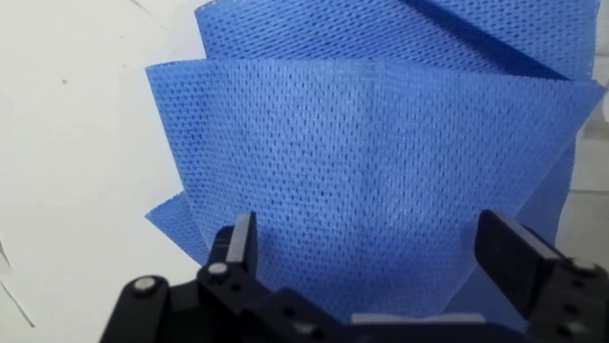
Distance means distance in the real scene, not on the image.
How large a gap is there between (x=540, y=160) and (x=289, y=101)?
124mm

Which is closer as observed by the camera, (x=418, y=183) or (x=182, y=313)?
(x=182, y=313)

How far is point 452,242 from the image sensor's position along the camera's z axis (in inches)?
7.47

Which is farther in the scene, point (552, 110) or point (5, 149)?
point (5, 149)

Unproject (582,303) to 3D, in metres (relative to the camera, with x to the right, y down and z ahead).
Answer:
(0.064, 0.030, 0.096)

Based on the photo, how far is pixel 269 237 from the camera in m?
0.19

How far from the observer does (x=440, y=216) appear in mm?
186

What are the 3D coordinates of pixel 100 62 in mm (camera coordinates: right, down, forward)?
(-107, -57, 206)

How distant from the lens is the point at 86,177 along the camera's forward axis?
24.3 cm

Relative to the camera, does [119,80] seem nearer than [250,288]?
No

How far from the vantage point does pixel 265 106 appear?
0.18 meters

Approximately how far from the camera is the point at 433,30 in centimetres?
20.0

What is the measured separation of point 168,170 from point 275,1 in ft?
0.39

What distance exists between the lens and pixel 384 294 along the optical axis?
0.628 ft

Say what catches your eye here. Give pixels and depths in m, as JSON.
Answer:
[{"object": "towel", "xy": [362, 141], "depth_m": 0.179}]

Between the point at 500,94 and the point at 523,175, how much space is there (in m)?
0.04

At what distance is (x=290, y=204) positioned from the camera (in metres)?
0.19

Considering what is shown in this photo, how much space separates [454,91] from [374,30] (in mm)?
48
